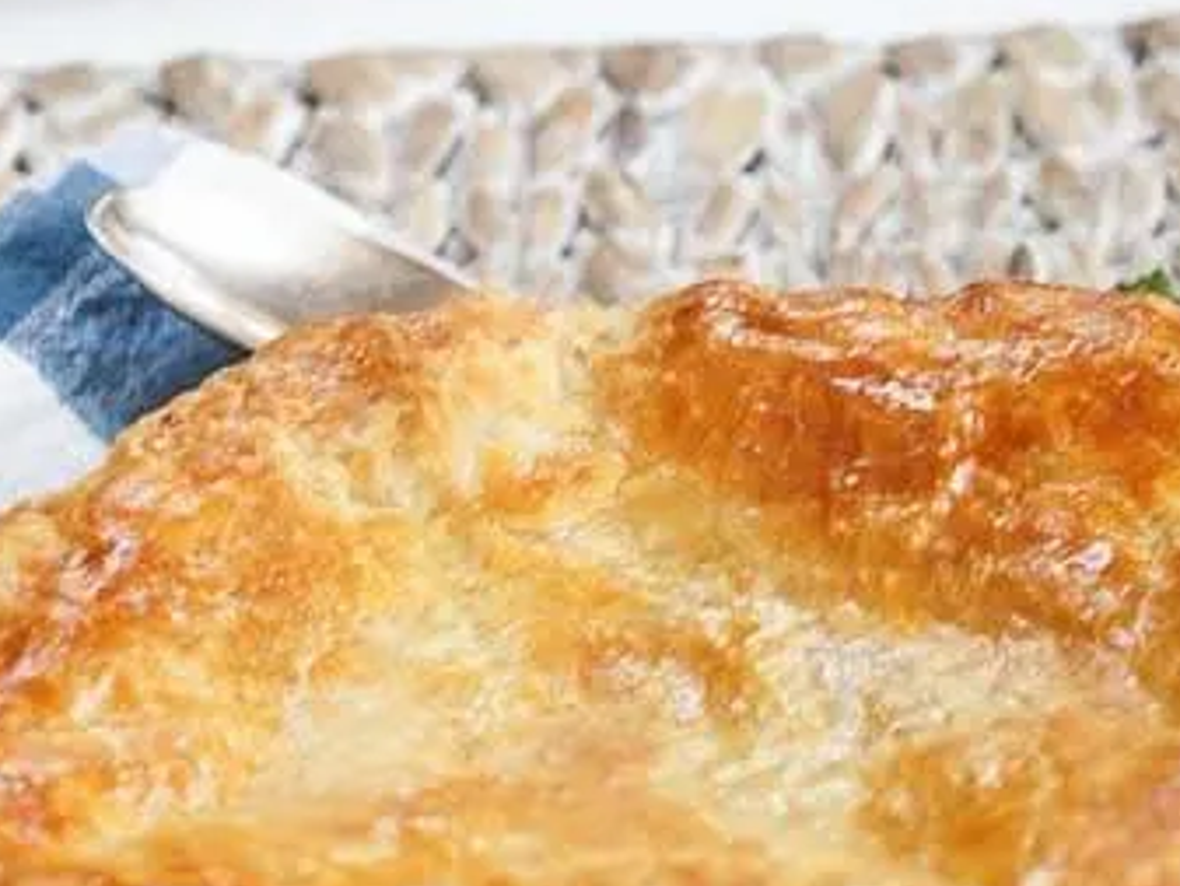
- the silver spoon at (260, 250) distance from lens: 619 millimetres
